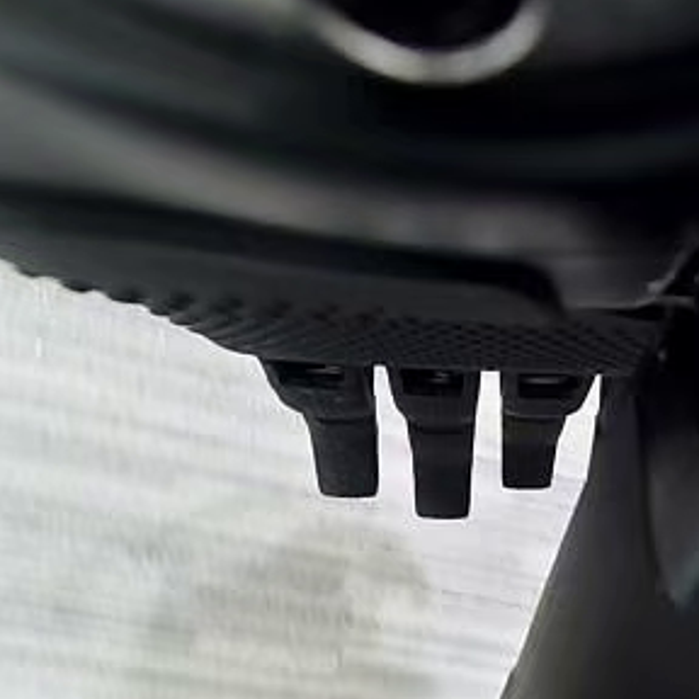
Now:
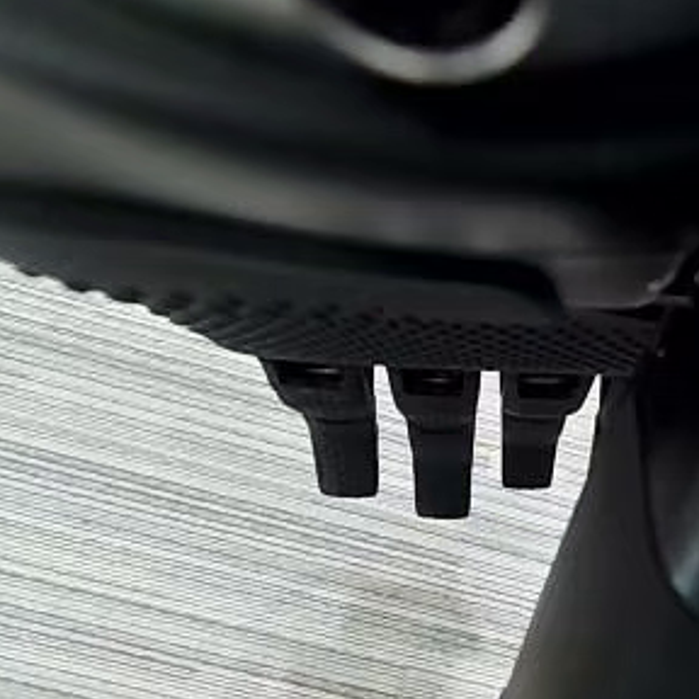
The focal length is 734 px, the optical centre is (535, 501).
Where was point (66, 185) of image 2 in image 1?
on the gripper
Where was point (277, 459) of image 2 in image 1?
hidden
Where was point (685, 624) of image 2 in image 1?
on the gripper
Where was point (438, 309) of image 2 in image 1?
on the gripper
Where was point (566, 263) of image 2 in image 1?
on the gripper
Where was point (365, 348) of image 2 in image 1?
on the gripper
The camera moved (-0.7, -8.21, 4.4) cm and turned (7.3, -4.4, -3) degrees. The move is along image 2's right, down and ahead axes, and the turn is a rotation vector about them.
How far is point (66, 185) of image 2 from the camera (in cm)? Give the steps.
Same point in image 1: it moves with the camera, so can't triangulate
Depth ≈ 5.2 cm
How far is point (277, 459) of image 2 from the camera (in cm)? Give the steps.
Same point in image 1: hidden, so can't triangulate
Depth ≈ 62.9 cm
